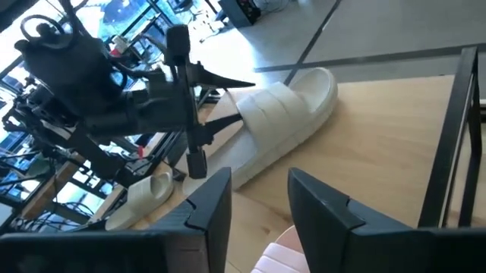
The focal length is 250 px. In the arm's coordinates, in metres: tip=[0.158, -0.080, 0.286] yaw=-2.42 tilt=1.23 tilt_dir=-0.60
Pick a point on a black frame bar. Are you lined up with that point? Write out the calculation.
Black frame bar: pixel (456, 114)
Spot straight below the gripper: below the image
Error right in the image ≈ 0.113 m
Error up in the image ≈ 0.091 m
Image right, in the arm's axes = (cos(yaw), sin(yaw)) = (cos(-2.42), sin(-2.42)) = (-0.751, -0.661)
Image up, in the arm's axes = (-sin(yaw), cos(yaw)) = (0.661, -0.751)
Move = error right · image right + error up · image up = 0.113 · (-0.751, -0.661) + 0.091 · (0.661, -0.751) = (-0.025, -0.143) m
Goal = tip + move = (0.158, -0.080) + (-0.025, -0.143) = (0.133, -0.223) m
Length of the move = √((-0.025)² + (-0.143)²) = 0.145 m
Lined up (within 0.02 m)? 0.145 ≥ 0.02, so no
